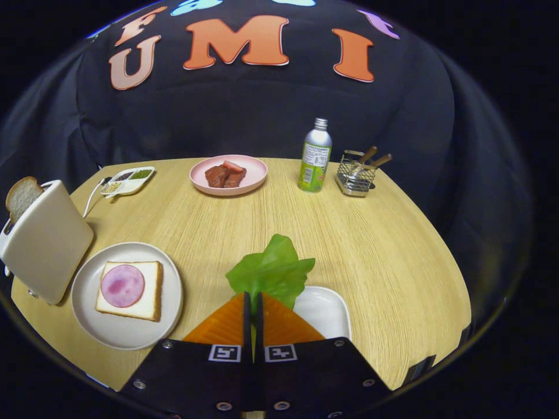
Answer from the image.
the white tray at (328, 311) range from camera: 21.4 centimetres
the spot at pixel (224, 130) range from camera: 64.4 centimetres
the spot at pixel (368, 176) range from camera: 44.5 centimetres
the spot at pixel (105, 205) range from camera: 35.4 centimetres
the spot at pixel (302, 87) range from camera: 52.6 centimetres
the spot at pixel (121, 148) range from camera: 68.3 centimetres
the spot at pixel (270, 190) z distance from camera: 47.9 centimetres
